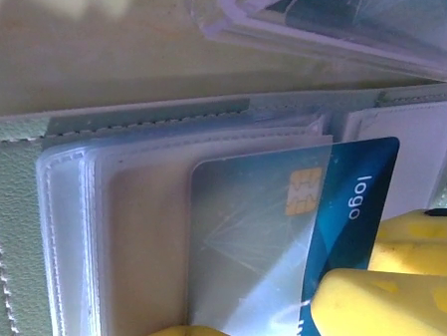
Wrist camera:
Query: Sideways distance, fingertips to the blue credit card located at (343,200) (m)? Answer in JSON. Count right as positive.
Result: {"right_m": 0.04}
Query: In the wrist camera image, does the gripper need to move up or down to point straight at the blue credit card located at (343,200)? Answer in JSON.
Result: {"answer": "up"}
